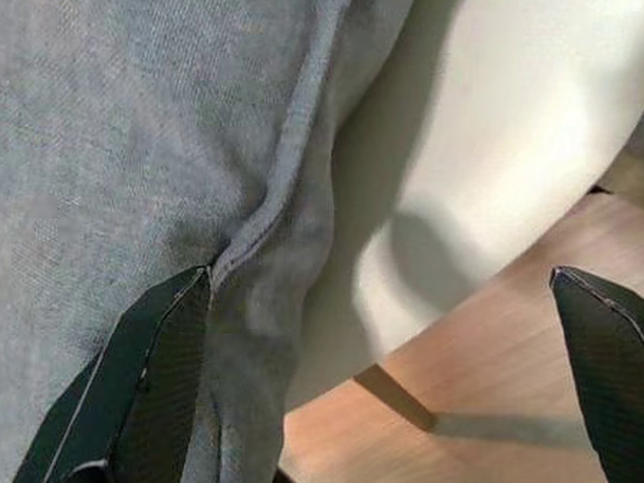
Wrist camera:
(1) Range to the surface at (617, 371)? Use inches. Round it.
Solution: approx. 4 inches
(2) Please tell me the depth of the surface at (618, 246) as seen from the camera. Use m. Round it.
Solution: approx. 0.62 metres
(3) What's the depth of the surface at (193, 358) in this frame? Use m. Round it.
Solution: approx. 0.10 metres
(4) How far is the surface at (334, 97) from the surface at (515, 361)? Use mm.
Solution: approx. 564 millimetres
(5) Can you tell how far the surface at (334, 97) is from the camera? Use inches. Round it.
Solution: approx. 7 inches
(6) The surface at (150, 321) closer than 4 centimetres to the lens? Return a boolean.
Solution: false
